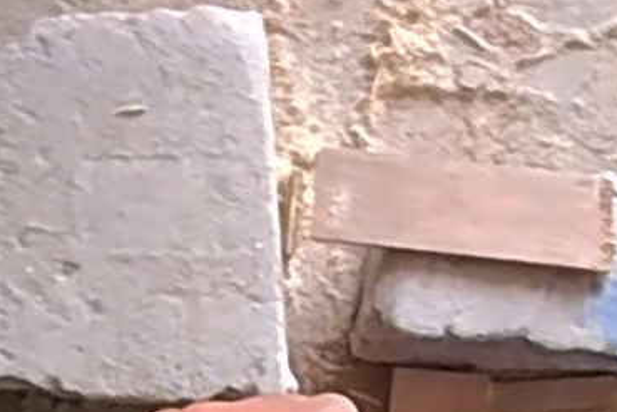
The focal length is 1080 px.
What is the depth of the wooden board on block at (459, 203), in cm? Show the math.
Edge pixels: (313, 192), (610, 226)
Physical size ~ 18.3 cm
Apparent size = sqrt((610 - 313)**2 + (226 - 192)**2) = 299 px
Depth = focal length * physical size / apparent size = 1080 * 18.3 / 299 = 66.1 cm
